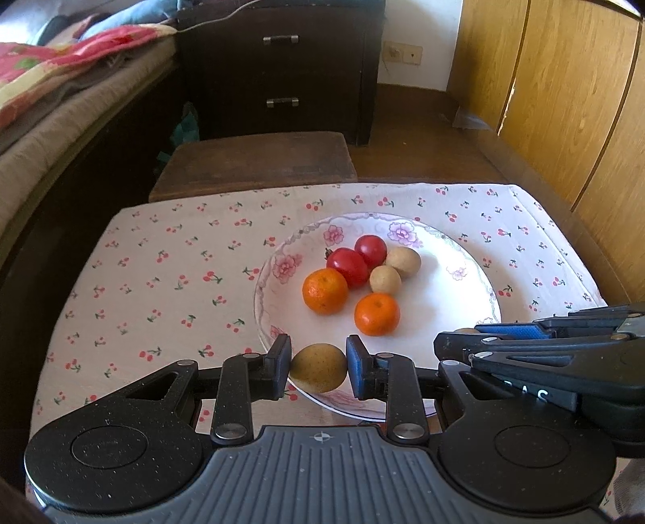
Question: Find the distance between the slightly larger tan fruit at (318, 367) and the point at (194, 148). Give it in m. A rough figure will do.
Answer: 0.43 m

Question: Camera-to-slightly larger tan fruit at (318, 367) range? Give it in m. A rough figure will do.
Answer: 0.14 m

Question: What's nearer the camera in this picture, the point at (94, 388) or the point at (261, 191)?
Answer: the point at (94, 388)

